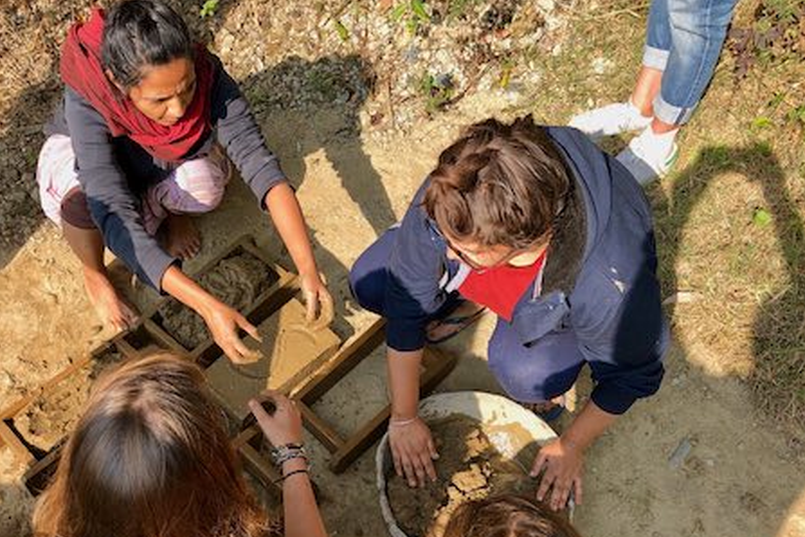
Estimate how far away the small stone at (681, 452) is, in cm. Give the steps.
Edges: (691, 439), (672, 466)
Actual span ~ 12.0 cm
Apparent span = sqrt((691 - 672)**2 + (466 - 439)**2) = 33 px
Focal length ~ 780 px
Distance from the camera = focal length * actual span / apparent span = 780 * 12.0 / 33 = 283.6 cm
